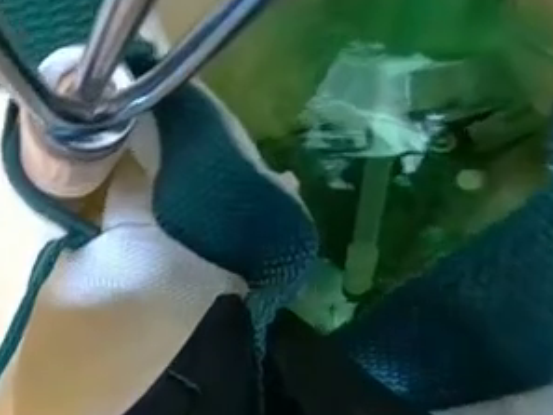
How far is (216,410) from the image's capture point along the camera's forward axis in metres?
0.064

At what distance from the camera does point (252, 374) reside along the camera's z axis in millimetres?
80

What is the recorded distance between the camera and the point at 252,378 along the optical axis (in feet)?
0.259

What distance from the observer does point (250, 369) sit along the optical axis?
79mm

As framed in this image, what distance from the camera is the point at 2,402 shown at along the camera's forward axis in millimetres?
187

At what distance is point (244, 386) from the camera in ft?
0.239

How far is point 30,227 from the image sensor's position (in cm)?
20.5

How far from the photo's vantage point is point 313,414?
0.224ft

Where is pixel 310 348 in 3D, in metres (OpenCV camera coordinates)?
(0.004, 0.019, 0.083)

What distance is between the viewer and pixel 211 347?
0.081 metres
